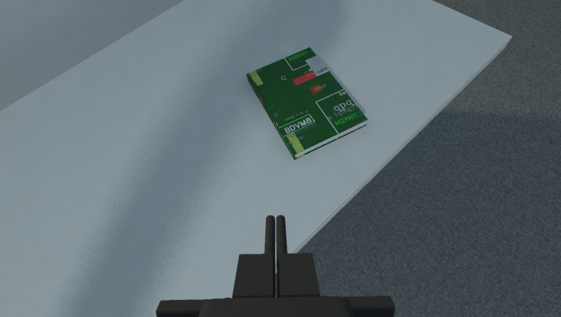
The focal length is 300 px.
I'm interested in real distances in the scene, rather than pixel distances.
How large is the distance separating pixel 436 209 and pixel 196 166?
995 mm

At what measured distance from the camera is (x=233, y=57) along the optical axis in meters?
0.530

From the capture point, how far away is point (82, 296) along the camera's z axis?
36.0cm

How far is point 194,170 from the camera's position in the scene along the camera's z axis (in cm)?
42.8

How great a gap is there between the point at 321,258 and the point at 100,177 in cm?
82.4

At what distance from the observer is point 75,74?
0.552 metres

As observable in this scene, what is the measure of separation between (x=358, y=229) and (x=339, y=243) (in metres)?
0.090

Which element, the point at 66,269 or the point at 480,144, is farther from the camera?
the point at 480,144

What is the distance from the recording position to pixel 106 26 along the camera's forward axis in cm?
68.0

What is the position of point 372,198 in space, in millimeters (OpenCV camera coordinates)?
(356, 156, 1155)

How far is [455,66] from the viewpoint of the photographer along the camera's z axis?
0.469 meters

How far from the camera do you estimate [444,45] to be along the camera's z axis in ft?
1.616

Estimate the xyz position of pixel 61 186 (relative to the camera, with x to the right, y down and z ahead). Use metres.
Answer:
(-0.323, 0.041, 0.438)

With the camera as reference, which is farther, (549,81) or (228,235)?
(549,81)

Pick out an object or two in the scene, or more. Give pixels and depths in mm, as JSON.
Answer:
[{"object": "book", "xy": [305, 102], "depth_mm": 446}]

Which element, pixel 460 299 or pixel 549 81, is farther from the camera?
pixel 549 81

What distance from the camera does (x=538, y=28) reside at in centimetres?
148.2

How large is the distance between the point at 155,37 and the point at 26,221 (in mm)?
379
